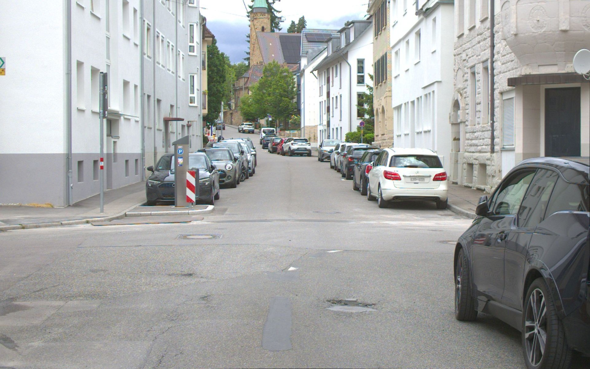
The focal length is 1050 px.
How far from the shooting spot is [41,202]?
86.2 ft

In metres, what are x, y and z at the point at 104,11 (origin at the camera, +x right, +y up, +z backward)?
(-5.60, 4.99, -31.28)

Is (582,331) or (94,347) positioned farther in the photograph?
(94,347)

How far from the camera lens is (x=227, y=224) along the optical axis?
838 inches

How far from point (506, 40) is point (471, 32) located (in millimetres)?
5610

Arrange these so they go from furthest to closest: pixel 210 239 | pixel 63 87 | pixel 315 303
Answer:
pixel 63 87
pixel 210 239
pixel 315 303

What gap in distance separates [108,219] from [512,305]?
1565cm

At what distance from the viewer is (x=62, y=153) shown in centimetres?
2629

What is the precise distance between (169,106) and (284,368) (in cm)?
4022

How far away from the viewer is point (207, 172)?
25.4m

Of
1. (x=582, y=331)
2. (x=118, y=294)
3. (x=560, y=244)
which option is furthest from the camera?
(x=118, y=294)

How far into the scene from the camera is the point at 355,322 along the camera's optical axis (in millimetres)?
9854

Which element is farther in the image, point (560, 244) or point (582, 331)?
point (560, 244)

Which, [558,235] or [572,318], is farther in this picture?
[558,235]

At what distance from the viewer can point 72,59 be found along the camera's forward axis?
86.0 feet

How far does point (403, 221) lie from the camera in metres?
23.4

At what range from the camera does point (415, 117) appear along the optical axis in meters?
52.3

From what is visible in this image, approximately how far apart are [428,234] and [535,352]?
12524 millimetres

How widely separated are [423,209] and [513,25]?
17.0ft

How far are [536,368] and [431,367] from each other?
2.51 ft

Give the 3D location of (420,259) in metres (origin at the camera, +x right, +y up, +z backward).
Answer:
(1.92, -1.17, -15.92)

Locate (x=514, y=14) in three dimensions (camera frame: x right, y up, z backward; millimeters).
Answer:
(5511, 4106, -26177)

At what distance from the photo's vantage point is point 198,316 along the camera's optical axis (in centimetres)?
1021
